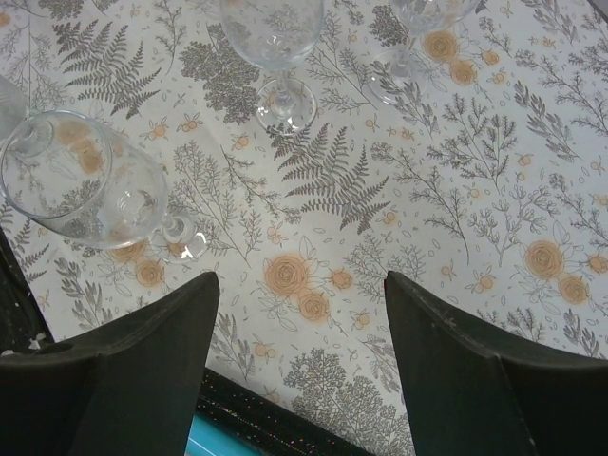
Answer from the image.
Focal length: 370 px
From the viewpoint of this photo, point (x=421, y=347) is 10.5 centimetres away.
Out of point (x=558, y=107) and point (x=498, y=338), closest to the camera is point (x=498, y=338).
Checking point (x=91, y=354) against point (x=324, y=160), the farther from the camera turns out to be point (x=324, y=160).
